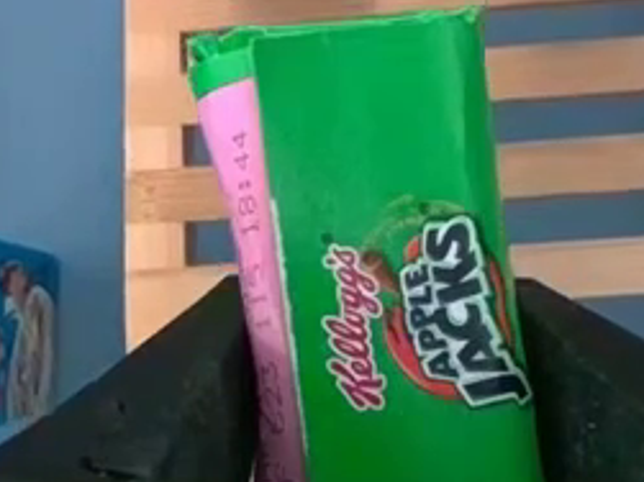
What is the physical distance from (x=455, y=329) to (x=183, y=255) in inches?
5.50

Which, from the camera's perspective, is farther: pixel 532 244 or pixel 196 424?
pixel 532 244

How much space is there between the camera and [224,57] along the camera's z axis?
0.312 ft

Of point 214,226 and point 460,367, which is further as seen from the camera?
point 214,226

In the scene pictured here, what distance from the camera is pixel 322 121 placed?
0.304ft

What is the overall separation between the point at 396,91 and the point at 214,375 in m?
0.038

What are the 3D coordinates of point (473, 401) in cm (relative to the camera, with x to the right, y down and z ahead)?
(1.6, 1.7, 9.2)

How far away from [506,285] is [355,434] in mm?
23

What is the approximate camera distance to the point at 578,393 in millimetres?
81

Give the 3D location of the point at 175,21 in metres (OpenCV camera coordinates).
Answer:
(-0.042, -0.062, 0.230)

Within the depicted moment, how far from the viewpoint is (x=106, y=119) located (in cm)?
40.2

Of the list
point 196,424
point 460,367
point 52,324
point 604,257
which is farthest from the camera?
point 52,324

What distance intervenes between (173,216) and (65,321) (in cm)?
19.0

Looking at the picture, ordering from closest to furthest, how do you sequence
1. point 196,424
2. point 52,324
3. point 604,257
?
point 196,424
point 604,257
point 52,324

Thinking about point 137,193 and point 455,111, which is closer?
point 455,111

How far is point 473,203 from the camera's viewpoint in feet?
0.307

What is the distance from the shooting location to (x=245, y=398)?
8.8 centimetres

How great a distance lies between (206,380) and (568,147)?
16.7 cm

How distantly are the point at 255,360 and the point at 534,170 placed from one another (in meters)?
0.145

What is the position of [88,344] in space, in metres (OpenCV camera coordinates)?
(-0.109, 0.047, 0.389)

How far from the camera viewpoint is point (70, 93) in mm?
405

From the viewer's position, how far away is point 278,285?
9.3 centimetres

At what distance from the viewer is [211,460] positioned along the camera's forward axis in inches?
2.96
